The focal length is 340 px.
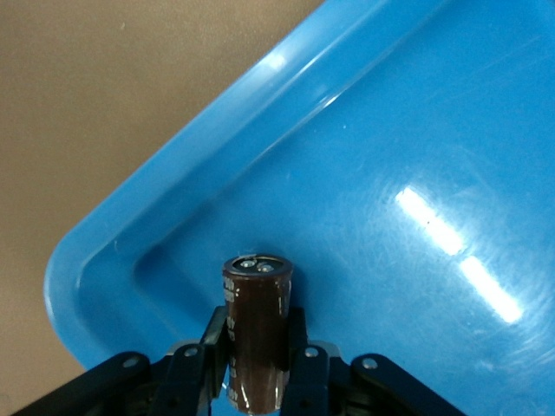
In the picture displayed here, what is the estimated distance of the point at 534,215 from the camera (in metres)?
0.144

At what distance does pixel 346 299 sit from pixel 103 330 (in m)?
0.107

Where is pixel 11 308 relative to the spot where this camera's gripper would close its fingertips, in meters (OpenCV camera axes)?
(-0.130, -0.012, 0.010)

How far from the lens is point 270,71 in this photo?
4.49 inches

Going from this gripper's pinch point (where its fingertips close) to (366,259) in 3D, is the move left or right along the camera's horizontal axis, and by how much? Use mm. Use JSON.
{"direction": "right", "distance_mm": 49}

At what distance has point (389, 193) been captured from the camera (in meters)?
0.146

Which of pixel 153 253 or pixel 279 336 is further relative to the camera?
pixel 153 253

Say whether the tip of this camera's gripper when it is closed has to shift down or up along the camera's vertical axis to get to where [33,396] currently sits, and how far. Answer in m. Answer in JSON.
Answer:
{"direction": "down", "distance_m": 0.039}

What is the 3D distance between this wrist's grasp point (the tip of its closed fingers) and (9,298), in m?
0.132

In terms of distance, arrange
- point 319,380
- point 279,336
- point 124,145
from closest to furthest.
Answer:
point 319,380, point 279,336, point 124,145

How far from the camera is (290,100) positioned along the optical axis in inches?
4.90

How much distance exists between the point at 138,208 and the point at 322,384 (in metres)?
0.088

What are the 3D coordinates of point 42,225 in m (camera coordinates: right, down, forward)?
(-0.118, 0.007, 0.165)

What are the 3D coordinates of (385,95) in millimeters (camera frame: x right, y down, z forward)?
(44, -48, 140)

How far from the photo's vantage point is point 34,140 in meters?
0.158

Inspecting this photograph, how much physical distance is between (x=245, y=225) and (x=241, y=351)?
0.053 m

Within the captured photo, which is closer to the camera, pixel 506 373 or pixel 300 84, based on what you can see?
pixel 300 84

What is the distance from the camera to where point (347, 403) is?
0.106m

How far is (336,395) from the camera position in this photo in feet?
0.349

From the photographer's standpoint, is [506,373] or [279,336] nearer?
[279,336]

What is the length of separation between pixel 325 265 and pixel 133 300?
0.091 m

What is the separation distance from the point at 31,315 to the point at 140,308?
0.067 meters

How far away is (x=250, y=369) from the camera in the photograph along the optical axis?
133 millimetres

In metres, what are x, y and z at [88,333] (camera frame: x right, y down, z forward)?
(-0.080, 0.050, 0.138)

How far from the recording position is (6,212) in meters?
0.165

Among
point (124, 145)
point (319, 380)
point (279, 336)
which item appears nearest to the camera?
point (319, 380)

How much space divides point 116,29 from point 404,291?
0.571 feet
